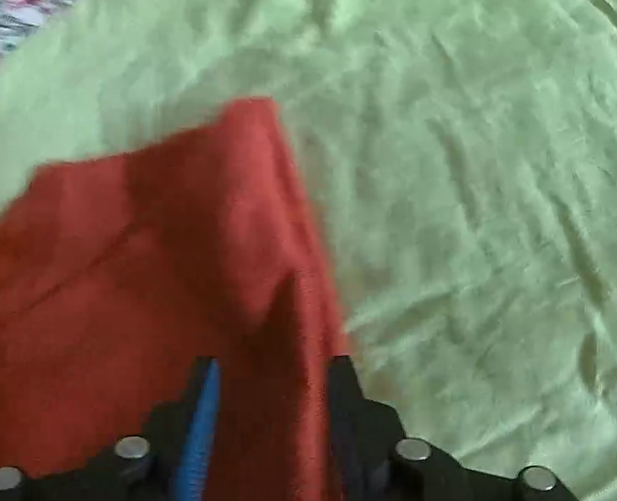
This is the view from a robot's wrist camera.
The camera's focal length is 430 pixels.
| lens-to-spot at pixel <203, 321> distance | 0.166 m. |
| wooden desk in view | No. |
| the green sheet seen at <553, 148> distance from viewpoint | 0.144 m. |
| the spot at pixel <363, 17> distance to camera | 0.200 m. |
